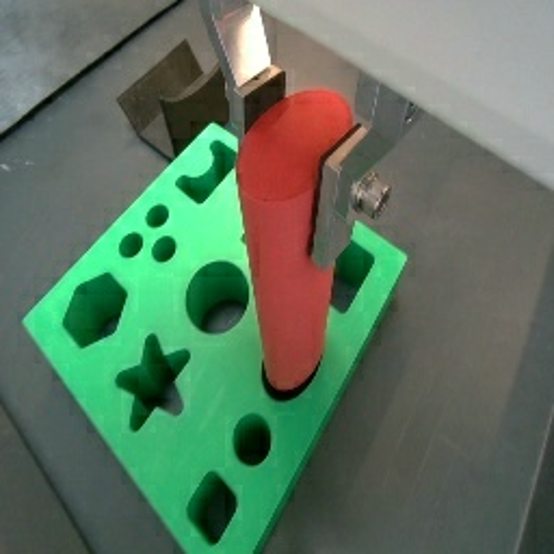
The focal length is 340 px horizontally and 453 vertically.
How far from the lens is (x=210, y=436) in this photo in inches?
9.26

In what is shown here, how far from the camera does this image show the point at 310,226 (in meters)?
0.132

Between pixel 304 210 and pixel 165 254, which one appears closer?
pixel 304 210

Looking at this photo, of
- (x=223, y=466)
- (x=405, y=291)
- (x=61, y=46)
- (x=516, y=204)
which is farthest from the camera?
(x=61, y=46)

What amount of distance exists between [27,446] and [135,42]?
46.4cm

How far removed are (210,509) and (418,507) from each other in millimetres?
158

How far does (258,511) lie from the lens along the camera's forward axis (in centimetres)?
21.5

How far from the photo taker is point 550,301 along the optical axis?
0.319m

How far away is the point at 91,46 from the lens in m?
0.530

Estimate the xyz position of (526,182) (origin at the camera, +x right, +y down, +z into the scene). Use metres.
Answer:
(0.290, -0.082, 0.380)

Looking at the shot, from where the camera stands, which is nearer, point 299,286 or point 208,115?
point 299,286

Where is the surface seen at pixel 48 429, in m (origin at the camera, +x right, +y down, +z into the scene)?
(-0.192, 0.098, 0.291)

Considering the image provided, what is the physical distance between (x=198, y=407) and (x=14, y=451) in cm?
16.5

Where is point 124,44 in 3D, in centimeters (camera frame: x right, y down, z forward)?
(-23.2, -28.1, 53.4)

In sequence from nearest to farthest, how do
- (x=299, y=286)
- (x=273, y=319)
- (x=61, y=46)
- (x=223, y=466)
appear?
(x=299, y=286), (x=273, y=319), (x=223, y=466), (x=61, y=46)

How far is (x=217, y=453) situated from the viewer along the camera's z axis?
230 mm

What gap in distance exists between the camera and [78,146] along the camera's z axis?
0.440 meters

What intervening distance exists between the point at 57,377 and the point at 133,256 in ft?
0.353

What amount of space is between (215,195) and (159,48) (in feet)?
1.028

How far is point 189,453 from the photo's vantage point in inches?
9.10

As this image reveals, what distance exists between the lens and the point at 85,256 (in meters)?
0.303

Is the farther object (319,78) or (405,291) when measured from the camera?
(319,78)

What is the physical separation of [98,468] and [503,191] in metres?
0.457
